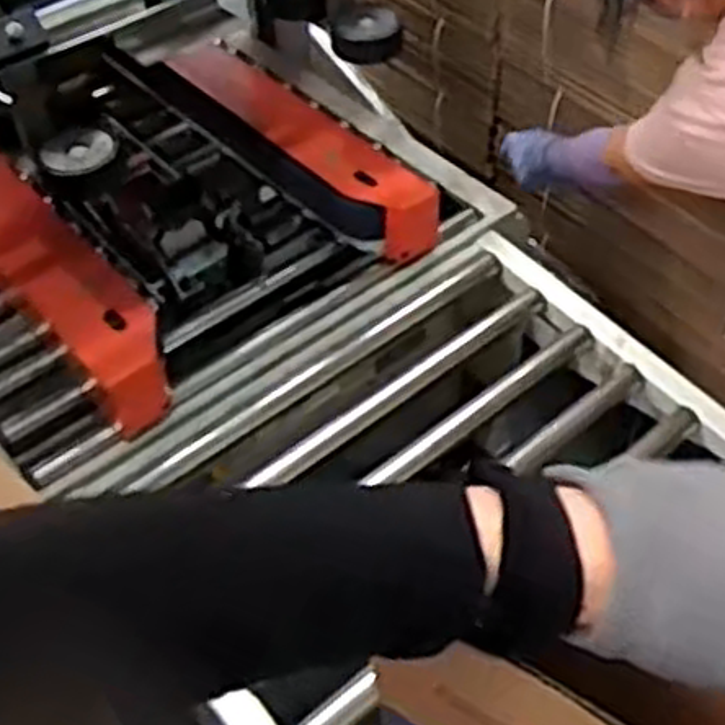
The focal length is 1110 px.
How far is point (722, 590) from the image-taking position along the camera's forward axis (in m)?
0.363

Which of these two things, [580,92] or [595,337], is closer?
[595,337]

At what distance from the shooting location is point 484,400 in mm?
1224

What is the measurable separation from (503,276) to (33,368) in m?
0.542

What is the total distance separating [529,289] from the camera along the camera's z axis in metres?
1.295

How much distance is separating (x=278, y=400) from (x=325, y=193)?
285mm

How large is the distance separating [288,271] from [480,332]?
0.840 feet

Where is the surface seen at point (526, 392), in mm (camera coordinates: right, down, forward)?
(181, 31, 1232)

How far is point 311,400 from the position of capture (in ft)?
4.071

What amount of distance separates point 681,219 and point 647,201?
5.2cm

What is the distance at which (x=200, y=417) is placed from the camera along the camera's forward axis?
1181 millimetres

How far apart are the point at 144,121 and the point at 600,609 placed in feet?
4.427

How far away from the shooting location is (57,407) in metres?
1.202

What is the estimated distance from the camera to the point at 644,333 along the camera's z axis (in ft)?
5.500

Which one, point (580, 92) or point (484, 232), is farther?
point (580, 92)

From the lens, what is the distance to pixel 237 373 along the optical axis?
3.954 feet

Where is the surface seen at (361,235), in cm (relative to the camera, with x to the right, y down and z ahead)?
(0.0, -15.5, 134.8)

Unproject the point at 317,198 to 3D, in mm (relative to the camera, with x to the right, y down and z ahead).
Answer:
(-55, -204, 1364)

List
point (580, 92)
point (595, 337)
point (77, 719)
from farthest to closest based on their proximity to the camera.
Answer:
point (580, 92) → point (595, 337) → point (77, 719)

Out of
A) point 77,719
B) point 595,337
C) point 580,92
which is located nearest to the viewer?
point 77,719

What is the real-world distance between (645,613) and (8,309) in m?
1.076

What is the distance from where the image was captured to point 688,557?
0.362 meters

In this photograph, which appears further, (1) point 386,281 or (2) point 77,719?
(1) point 386,281
